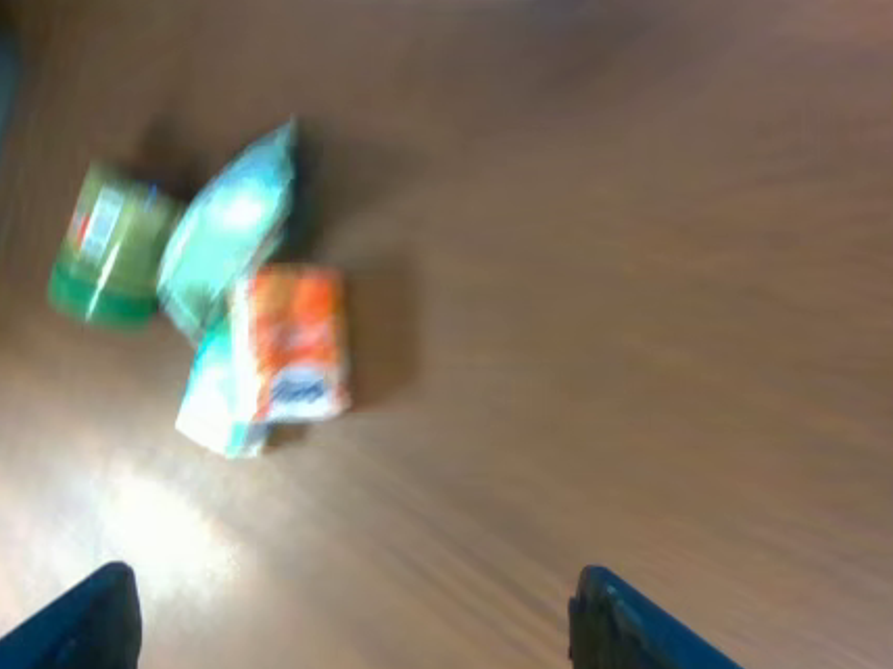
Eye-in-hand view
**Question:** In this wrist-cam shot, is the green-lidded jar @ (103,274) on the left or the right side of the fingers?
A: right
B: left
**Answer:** B

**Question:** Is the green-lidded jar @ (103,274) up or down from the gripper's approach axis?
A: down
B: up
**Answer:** A

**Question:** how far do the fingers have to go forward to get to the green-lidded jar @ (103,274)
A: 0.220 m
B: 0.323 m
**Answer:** B

